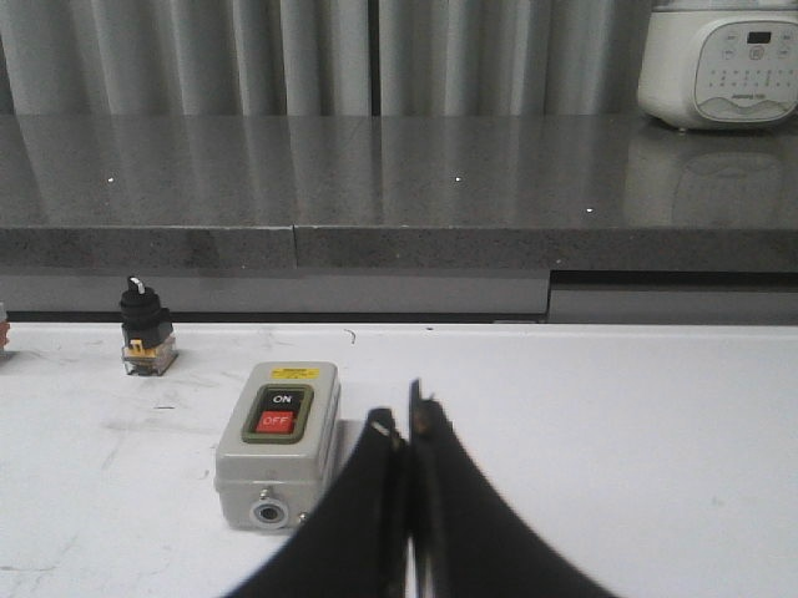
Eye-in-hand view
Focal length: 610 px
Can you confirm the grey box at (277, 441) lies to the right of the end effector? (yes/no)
no
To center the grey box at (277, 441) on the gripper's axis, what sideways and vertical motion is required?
Go 6.7 centimeters left and 12.3 centimeters down.
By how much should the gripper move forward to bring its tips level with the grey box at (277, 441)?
The grey box at (277, 441) is 17.9 centimeters ahead.
